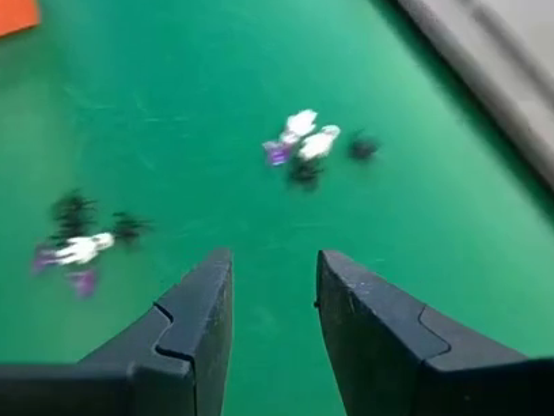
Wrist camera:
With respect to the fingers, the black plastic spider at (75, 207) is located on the left.
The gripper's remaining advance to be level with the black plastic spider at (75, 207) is twenty-two centimetres.
